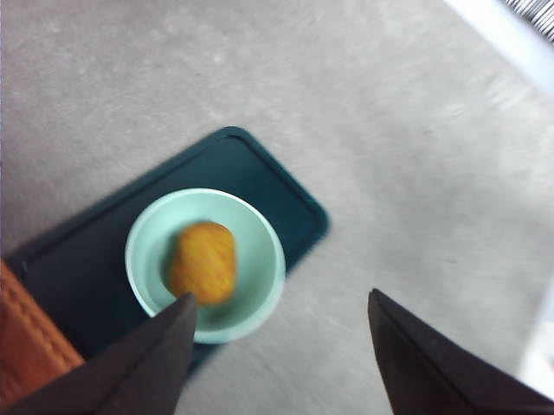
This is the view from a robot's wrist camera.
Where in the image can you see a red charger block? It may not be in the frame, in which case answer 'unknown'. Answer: unknown
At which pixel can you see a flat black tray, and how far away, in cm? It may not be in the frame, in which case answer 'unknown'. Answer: (252, 165), 43.5 cm
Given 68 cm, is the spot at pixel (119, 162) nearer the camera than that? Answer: Yes.
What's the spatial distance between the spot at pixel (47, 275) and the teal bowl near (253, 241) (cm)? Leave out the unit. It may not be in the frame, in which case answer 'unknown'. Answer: 16.6
